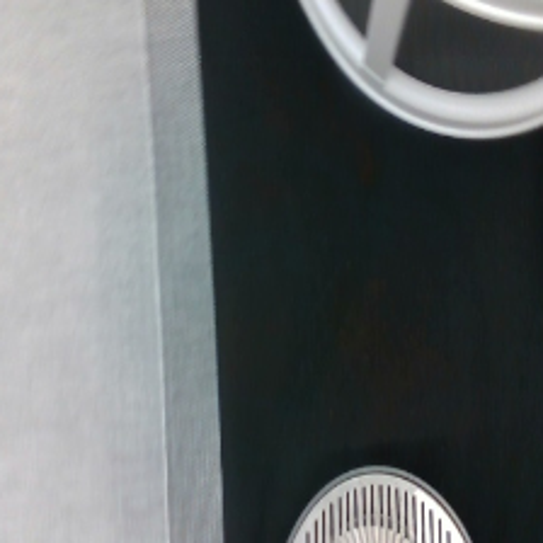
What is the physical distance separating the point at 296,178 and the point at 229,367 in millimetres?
110

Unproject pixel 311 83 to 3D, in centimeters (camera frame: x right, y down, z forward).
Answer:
(2.4, -9.7, 46.2)

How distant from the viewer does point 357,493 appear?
418 mm

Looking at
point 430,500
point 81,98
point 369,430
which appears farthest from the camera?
point 81,98

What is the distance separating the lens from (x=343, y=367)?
1.466 feet

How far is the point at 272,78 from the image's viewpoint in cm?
46.4

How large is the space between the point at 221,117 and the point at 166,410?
15.7 centimetres

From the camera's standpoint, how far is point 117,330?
1.506 ft

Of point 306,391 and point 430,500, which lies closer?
point 430,500

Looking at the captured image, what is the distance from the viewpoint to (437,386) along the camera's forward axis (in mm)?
442

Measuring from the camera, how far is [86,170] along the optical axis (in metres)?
0.468

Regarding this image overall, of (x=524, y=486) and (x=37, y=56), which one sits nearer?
(x=524, y=486)

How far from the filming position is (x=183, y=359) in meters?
0.455

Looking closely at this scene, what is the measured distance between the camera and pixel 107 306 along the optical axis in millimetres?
461

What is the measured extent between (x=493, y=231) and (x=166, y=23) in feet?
0.898

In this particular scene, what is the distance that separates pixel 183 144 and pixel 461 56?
8.52 inches

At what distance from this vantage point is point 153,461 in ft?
1.481

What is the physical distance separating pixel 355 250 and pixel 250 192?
0.086m

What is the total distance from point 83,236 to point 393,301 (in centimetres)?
24.1

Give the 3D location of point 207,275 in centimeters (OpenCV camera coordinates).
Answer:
(-5.6, 0.2, 45.7)

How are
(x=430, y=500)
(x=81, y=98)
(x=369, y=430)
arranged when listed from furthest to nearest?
(x=81, y=98), (x=369, y=430), (x=430, y=500)

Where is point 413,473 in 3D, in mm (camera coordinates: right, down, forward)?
(97, 99, 439)
